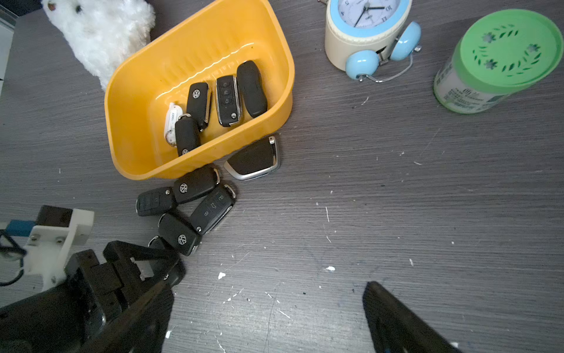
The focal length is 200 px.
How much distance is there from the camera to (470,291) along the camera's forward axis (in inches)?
7.32

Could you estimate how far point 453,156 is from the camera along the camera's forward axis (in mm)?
206

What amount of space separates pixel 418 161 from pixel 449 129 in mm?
43

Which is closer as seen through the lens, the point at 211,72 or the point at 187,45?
the point at 187,45

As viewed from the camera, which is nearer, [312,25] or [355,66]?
[355,66]

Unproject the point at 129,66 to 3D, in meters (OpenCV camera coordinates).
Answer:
(-0.202, -0.144, 0.276)

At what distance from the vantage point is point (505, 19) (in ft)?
0.542

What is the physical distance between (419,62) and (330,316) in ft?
0.937

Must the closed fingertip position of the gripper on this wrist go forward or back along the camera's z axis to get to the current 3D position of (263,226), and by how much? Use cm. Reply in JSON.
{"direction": "forward", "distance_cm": 15.7}

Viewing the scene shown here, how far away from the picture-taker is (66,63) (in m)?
0.432

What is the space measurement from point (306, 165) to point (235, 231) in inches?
4.84

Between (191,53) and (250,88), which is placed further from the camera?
(191,53)

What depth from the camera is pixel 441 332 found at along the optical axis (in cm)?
18.7

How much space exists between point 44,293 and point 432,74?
0.426m

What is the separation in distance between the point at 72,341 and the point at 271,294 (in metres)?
0.177

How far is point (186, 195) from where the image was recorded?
0.896ft

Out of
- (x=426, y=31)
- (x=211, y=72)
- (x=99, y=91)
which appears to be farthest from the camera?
(x=99, y=91)

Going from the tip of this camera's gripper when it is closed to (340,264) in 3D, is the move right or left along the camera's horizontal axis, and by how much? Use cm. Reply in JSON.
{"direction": "right", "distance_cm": 7.4}

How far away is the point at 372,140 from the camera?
230 mm

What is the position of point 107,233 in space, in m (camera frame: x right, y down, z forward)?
(-0.276, 0.086, 0.327)

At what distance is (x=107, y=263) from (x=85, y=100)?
0.378 meters

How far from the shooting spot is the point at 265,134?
25.8 cm

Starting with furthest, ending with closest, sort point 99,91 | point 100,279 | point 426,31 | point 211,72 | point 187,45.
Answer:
point 99,91, point 211,72, point 187,45, point 426,31, point 100,279

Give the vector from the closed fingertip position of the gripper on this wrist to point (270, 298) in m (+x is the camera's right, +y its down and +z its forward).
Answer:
(-0.005, 0.085, 0.142)

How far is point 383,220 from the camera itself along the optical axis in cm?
21.5

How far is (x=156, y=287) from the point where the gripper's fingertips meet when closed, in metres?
0.053

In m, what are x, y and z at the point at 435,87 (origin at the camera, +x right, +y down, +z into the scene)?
(0.176, -0.091, 0.215)
